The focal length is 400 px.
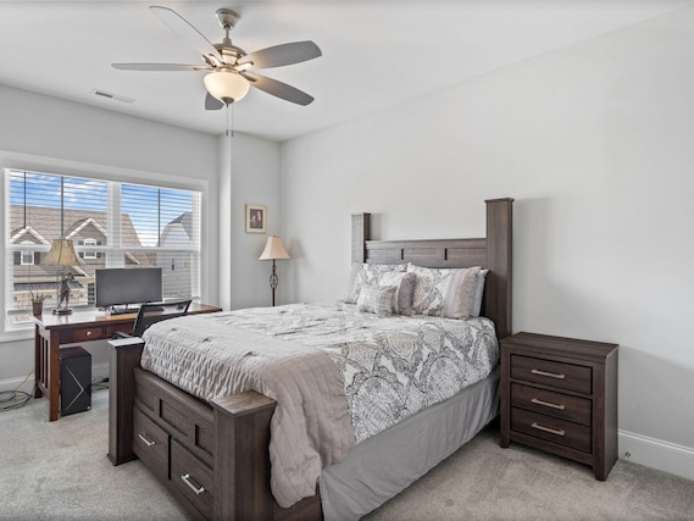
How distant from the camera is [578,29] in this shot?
8.75 feet

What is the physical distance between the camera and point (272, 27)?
2.54 meters

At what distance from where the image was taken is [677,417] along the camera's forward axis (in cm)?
245

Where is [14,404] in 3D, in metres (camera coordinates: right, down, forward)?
(-2.78, 1.20, 3.29)

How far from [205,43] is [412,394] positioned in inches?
101

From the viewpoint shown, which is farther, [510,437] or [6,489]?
[510,437]

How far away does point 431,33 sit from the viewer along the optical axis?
265 centimetres

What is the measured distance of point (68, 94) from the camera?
3.58 m

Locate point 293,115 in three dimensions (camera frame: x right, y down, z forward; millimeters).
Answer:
(-565, -1517, 4193)

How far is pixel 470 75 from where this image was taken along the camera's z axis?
129 inches

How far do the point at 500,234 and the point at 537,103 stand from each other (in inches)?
39.4

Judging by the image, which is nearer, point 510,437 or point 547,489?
point 547,489

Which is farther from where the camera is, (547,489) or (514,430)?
(514,430)

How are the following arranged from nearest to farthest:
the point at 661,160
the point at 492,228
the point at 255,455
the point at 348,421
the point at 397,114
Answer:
the point at 255,455 < the point at 348,421 < the point at 661,160 < the point at 492,228 < the point at 397,114

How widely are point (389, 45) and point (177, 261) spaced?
3.28 m

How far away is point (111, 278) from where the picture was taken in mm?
3697

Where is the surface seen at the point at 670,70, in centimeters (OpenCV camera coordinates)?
(194, -114, 247)

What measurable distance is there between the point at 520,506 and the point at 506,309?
135cm

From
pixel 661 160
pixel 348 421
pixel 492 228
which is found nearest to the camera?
pixel 348 421

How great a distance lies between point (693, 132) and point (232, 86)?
8.79 ft

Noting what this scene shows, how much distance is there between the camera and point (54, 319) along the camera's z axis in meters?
3.28

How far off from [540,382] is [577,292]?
0.70 m

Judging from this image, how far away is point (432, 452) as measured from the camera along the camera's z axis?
91.7 inches
